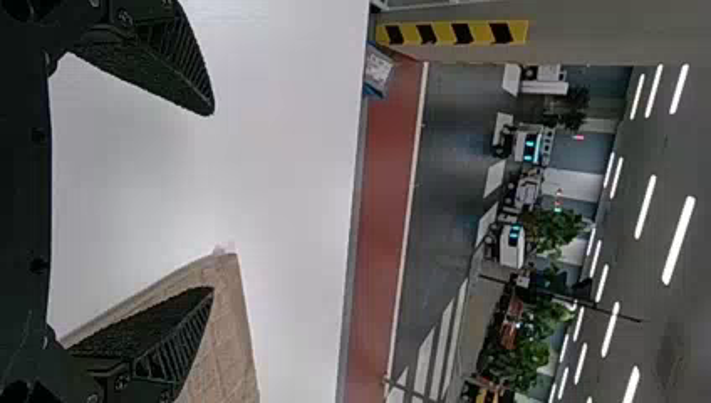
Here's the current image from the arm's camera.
distance camera the towel at column 227, row 334
A) 13.3 inches
B) 20.0 inches
A
Of the spot at column 52, row 98 and the spot at column 24, row 101, which has the smaller depth?
A) the spot at column 52, row 98
B) the spot at column 24, row 101
B
How far away does the spot at column 346, row 385 sit from the point where this was shot?
A) 111.3 inches
B) 27.9 inches
C) 55.8 inches
D) 14.0 inches
A
Is the spot at column 389, row 207 more in the foreground than the spot at column 254, row 334?
A) Yes
B) No
B
Determine whether the spot at column 374, row 78 is positioned at a distance of less than 100 inches from the camera.
A) No
B) Yes
B
What's the depth of the spot at column 297, row 266 in this frame?
A) 8.2 inches
B) 16.4 inches
B
Could you tell me how far apart the towel at column 227, row 334 and the spot at column 297, row 266 really are?
A) 8.3 inches
B) 16.2 inches
C) 2.2 inches
D) 4.2 inches
D
Estimate the true distance between the spot at column 52, row 98 and the spot at column 24, row 101.
A) 4.8 inches
B) 6.7 inches
A
